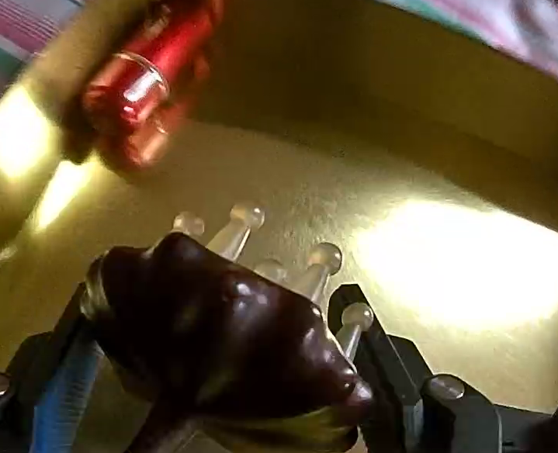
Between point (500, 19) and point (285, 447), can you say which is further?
point (500, 19)

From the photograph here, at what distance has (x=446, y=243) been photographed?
0.193m

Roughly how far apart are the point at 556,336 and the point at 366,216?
10.5 centimetres

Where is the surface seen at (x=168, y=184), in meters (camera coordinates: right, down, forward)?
(-0.043, -0.016, 0.182)

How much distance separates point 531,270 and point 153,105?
0.177 metres

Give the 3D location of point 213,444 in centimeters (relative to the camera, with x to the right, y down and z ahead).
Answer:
(-2.0, 7.3, 14.6)

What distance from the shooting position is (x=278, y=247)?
0.585ft

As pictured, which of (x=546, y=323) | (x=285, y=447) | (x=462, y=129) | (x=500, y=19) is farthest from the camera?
(x=500, y=19)

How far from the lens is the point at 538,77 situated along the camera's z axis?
0.175 m

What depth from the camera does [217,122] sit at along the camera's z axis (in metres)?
0.198

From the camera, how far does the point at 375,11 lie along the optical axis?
17.5 cm

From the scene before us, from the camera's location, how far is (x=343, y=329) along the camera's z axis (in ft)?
0.337

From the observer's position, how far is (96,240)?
0.549 ft

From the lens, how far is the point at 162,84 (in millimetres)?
174

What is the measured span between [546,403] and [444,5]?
23.1 centimetres

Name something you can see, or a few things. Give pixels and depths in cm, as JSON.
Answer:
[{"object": "red glossy bottle", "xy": [142, 82], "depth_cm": 16.6}]

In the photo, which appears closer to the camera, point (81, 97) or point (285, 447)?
point (285, 447)

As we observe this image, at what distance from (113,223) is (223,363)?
0.107m
